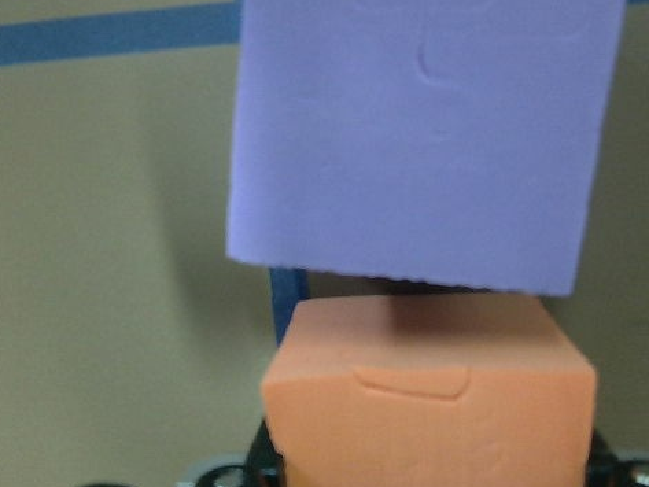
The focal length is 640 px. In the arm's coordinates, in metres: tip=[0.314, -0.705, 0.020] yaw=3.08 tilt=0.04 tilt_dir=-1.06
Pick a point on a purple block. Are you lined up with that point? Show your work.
Purple block: pixel (426, 104)
Going straight down, the gripper lands at: (421, 415)
Offset right in the picture ≈ 0.001 m
Offset up in the picture ≈ 0.072 m
Picture right, in the arm's axes = (cos(yaw), sin(yaw)) = (cos(3.08), sin(3.08)) = (-0.998, 0.062)
Picture up, in the arm's axes = (-sin(yaw), cos(yaw)) = (-0.062, -0.998)
Move = offset right * picture right + offset up * picture up = 0.001 * (-0.998, 0.062) + 0.072 * (-0.062, -0.998) = (-0.005, -0.072) m
New position = tip + move = (0.314, -0.705) + (-0.005, -0.072) = (0.309, -0.777) m
Distance to move = sqrt((-0.005)^2 + (-0.072)^2) = 0.072 m
Lined up (within 0.02 m)? 0.072 >= 0.02, so no
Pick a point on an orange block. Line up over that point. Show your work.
Orange block: pixel (428, 442)
Going straight down, the gripper lands at: (421, 415)
Offset right in the picture ≈ 0.000 m
Offset up in the picture ≈ 0.014 m, ignoring height (the point only appears below the landing spot because of the viewpoint)
Picture right, in the arm's axes = (cos(yaw), sin(yaw)) = (cos(3.08), sin(3.08)) = (-0.998, 0.062)
Picture up, in the arm's axes = (-sin(yaw), cos(yaw)) = (-0.062, -0.998)
Move = offset right * picture right + offset up * picture up = 0.000 * (-0.998, 0.062) + 0.014 * (-0.062, -0.998) = (-0.001, -0.014) m
New position = tip + move = (0.314, -0.705) + (-0.001, -0.014) = (0.313, -0.719) m
Distance to move = sqrt((-0.001)^2 + (-0.014)^2) = 0.014 m
Lined up already (within 0.02 m)? 0.014 < 0.02, so yes
